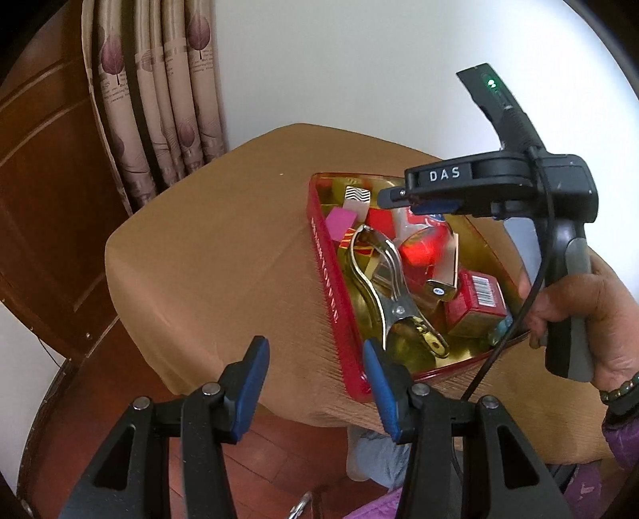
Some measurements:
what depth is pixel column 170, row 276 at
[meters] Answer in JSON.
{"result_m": 0.236}
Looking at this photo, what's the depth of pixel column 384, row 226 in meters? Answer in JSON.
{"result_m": 0.264}
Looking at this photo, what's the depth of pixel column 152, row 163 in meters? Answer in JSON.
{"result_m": 0.579}
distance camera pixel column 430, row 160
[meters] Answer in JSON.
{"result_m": 0.491}
